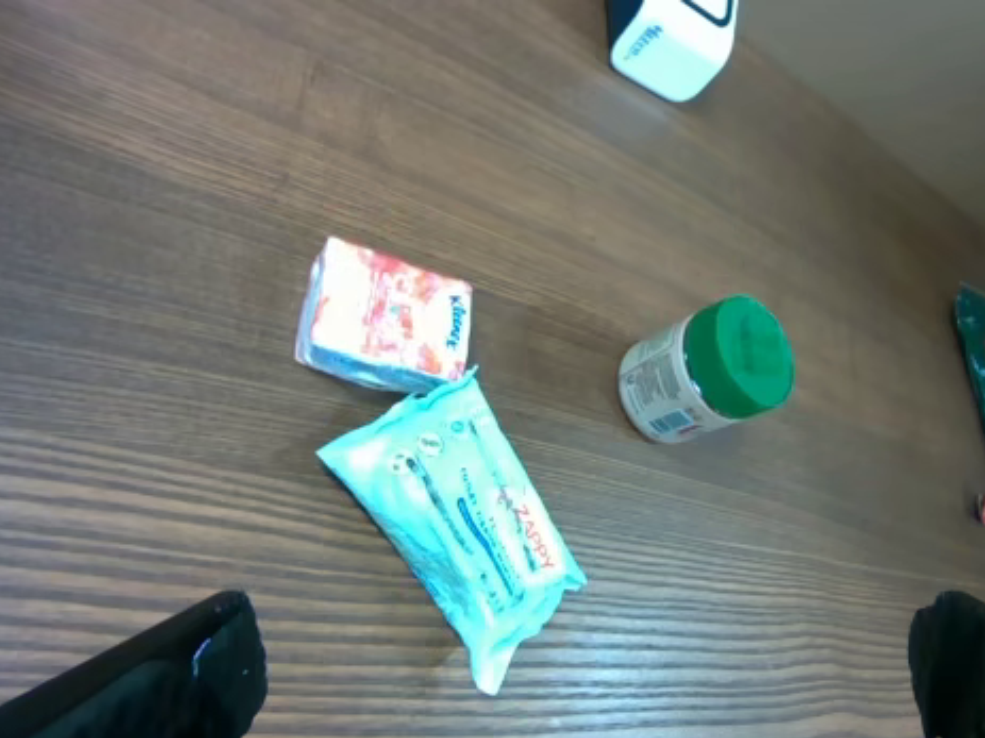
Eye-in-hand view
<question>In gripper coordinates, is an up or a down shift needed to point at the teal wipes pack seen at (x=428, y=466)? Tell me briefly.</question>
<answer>You'd move down.</answer>
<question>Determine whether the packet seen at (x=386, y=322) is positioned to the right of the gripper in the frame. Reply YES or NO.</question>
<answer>NO.</answer>
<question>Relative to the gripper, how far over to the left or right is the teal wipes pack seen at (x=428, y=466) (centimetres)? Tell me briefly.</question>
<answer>Best guess: 7.1 centimeters to the left.</answer>
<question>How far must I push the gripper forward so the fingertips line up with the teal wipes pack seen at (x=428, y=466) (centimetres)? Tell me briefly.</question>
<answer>17.6 centimeters forward.</answer>
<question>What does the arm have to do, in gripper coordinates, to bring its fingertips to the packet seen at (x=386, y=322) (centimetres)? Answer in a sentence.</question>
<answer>The gripper should go 9.3 centimeters to the left, 3.7 centimeters down and 21.4 centimeters forward.</answer>
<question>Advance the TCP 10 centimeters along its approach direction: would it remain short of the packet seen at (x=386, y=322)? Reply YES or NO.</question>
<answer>YES.</answer>
